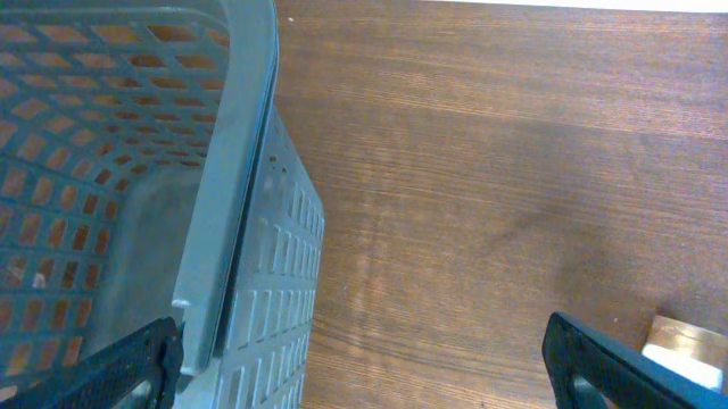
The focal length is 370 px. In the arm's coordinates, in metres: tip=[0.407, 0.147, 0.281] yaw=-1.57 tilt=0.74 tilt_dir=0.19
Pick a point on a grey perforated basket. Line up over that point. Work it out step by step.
Grey perforated basket: pixel (229, 170)
Going straight down, the gripper lands at: (411, 314)
Offset right in the picture ≈ -0.046 m
Offset up in the picture ≈ 0.049 m
Picture right, in the arm's axes = (cos(yaw), sin(yaw)) = (cos(-1.57), sin(-1.57)) = (0.001, -1.000)
Picture up, in the arm's axes = (-sin(yaw), cos(yaw)) = (1.000, 0.001)
Move = offset right * picture right + offset up * picture up = -0.046 * (0.001, -1.000) + 0.049 * (1.000, 0.001) = (0.049, 0.046) m
New position = tip + move = (0.407, 0.147) + (0.049, 0.046) = (0.456, 0.193) m
Length of the move = sqrt(0.049^2 + 0.046^2) = 0.067 m
Already lined up (within 0.02 m)? 0.067 >= 0.02, so no
